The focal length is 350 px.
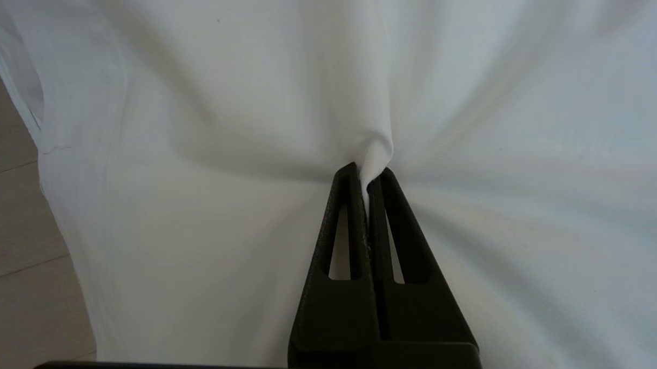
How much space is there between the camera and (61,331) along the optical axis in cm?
66.3

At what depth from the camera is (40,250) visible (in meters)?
0.673

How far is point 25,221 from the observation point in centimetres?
67.6

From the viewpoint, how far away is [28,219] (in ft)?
2.221

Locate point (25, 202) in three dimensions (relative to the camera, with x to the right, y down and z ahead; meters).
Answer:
(-0.584, 0.034, 0.679)

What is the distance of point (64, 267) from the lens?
674 millimetres

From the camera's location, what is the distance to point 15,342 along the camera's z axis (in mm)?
654

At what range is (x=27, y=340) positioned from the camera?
656 millimetres

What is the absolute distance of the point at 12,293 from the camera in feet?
2.171

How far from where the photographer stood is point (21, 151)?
689 mm

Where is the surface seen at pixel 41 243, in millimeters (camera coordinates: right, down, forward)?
(-550, 114, 674)
